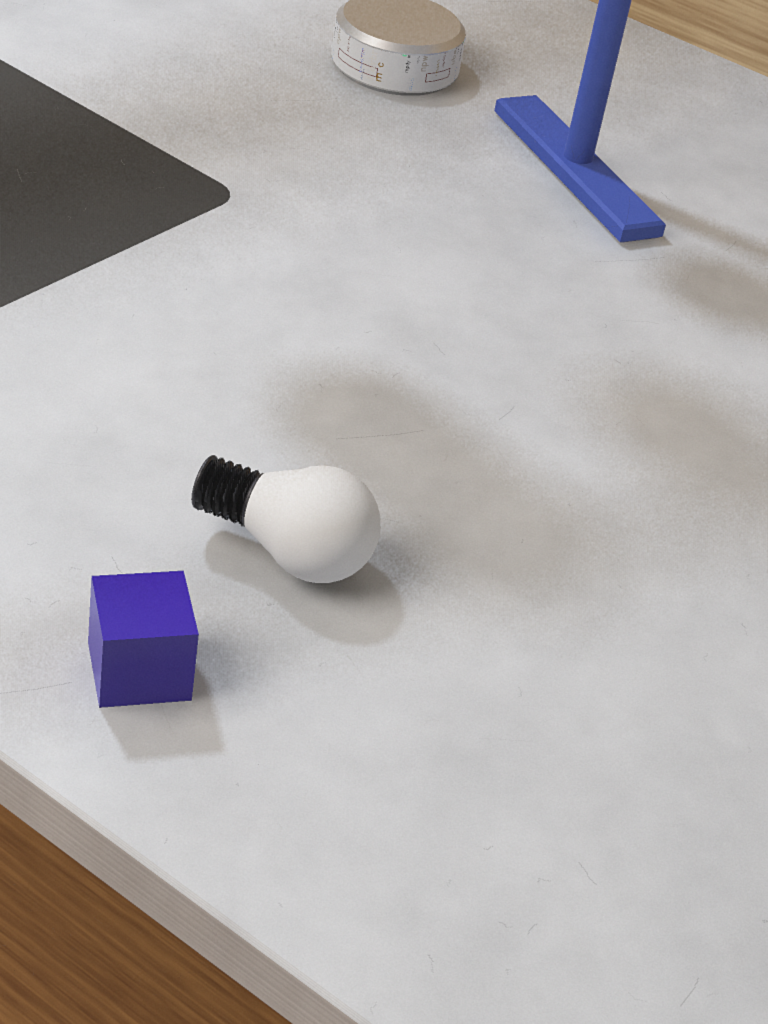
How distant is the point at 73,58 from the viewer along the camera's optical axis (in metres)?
1.130

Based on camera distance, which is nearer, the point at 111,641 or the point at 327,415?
the point at 111,641

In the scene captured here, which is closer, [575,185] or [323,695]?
[323,695]

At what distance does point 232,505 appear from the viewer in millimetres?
775

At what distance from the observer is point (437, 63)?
114.4 cm

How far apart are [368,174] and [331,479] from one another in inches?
14.25

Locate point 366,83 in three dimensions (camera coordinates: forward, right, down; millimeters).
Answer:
(1149, -11, -274)

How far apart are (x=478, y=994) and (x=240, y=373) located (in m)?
0.372

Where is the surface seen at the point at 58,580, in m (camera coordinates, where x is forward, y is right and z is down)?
(0.763, -0.138, 0.029)

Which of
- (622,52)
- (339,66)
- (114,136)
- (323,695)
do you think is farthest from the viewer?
(622,52)

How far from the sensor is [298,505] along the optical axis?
0.754 meters

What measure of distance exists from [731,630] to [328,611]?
0.594ft

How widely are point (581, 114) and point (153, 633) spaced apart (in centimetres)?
51.7

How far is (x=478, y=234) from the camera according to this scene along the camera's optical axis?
103.4cm

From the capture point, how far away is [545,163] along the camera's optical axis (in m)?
1.105

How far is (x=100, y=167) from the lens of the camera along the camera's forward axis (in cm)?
103.0

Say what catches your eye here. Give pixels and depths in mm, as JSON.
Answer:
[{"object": "bulb", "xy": [296, 515], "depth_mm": 753}]

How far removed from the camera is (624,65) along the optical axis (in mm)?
1237
